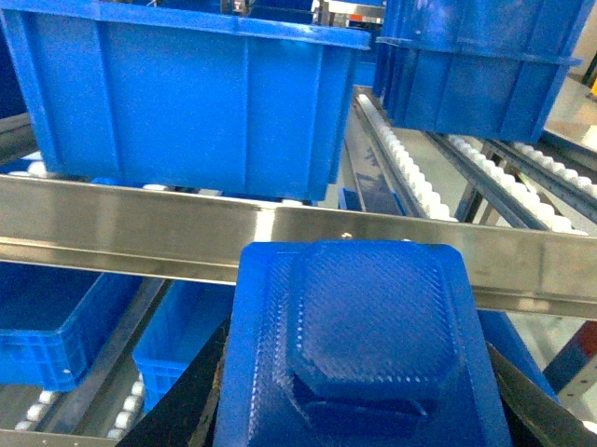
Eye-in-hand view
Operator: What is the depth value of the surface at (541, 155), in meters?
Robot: Depth: 0.723 m.
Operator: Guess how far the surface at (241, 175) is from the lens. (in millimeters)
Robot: Approximately 389 mm.
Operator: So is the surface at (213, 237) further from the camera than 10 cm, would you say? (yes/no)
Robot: yes
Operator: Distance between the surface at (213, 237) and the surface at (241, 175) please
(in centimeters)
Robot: Roughly 7.8 cm.
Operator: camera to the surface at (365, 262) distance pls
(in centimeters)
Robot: That's 7.3 cm.
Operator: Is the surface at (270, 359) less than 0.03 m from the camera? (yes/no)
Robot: no
